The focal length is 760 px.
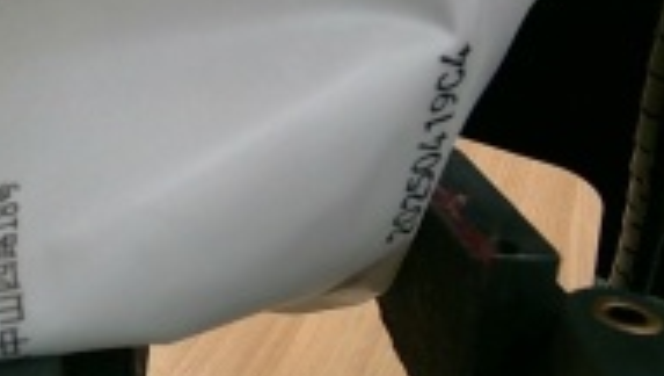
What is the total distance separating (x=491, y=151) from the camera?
393 millimetres

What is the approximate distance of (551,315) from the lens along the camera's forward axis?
7.8cm

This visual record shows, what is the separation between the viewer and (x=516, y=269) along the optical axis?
75mm

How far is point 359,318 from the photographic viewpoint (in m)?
0.28

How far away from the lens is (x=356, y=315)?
0.28 meters

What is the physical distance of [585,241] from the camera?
346mm
